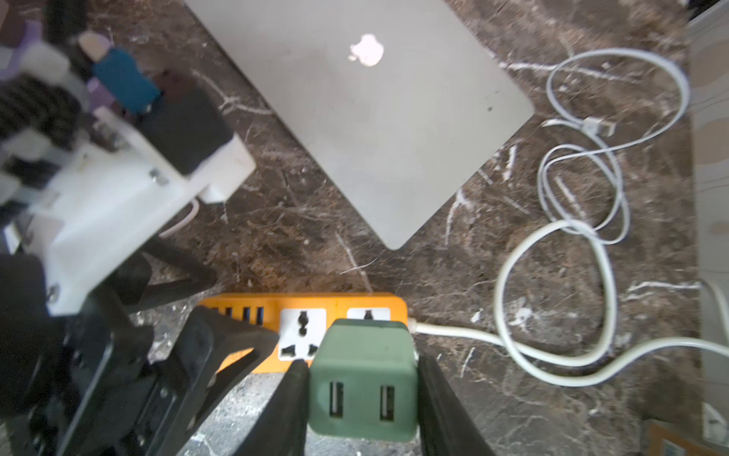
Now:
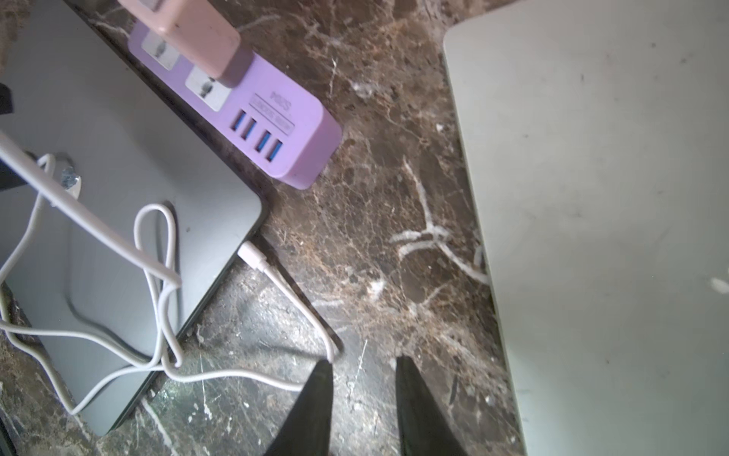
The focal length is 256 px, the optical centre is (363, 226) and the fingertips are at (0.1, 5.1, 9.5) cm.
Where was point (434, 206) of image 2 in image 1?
[223, 87]
